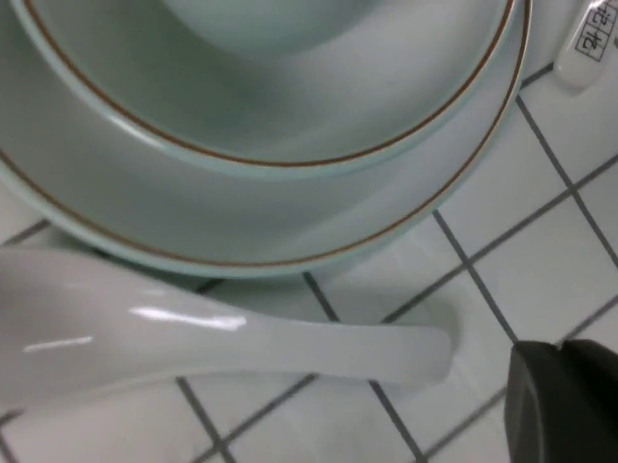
(1) Is it point (578, 439) or point (167, 429) that's closer to the camera?
Solution: point (578, 439)
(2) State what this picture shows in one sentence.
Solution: It is a close-up of pale green dishes with brown rims and a glossy white spoon on a white tiled surface.
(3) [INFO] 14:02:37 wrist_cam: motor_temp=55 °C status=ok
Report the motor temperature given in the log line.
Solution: 55 °C
(4) How far into the scene is the plate at (113, 218), counting from the camera?
Solution: 0.175 m
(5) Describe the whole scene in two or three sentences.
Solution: Two pale green, brown-rimmed dishes are stacked at the top left, with a shiny white spoon lying below them. They rest on white square tiles separated by dark lines. A white handle-like piece with a dark printed mark is at the top right, and a dark blurry shape, probably part of the gripper, is at the lower right.
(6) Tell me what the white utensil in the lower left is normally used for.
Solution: It is normally used for scooping up and eating soup or other food.
